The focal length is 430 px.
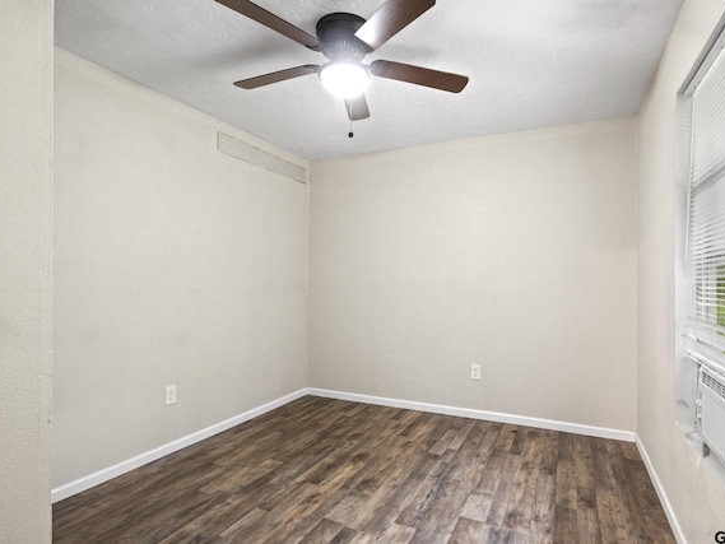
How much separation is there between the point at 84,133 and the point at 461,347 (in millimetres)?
3094

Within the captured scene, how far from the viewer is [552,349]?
3.42m

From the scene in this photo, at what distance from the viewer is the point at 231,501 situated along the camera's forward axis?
234 centimetres

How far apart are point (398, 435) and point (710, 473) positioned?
2110 mm

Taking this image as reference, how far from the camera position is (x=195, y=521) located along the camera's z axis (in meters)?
2.15

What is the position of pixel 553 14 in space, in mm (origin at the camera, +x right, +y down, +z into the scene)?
(884, -1188, 1984)

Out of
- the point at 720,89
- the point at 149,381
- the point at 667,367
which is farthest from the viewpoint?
the point at 149,381

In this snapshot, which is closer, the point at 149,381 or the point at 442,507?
the point at 442,507

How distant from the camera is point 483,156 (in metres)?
3.68

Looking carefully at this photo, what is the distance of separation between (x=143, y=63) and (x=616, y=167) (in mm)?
3268

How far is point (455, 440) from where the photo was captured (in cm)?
320

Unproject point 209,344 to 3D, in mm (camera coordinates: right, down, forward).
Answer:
(-1145, 546, 3300)

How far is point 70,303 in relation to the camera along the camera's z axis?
2.42m

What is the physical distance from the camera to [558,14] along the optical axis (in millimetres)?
1983

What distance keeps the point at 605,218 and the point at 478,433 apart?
1.91 m

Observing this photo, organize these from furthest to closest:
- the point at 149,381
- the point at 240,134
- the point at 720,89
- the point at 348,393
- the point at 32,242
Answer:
the point at 348,393, the point at 240,134, the point at 149,381, the point at 720,89, the point at 32,242

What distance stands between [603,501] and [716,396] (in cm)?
107

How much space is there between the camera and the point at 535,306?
3.49m

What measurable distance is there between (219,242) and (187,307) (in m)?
0.56

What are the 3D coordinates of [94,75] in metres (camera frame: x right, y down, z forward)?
(-1.54, -1.13, 2.55)

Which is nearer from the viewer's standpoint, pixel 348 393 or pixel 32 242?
pixel 32 242

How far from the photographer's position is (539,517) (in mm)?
2159

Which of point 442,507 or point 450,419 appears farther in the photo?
point 450,419
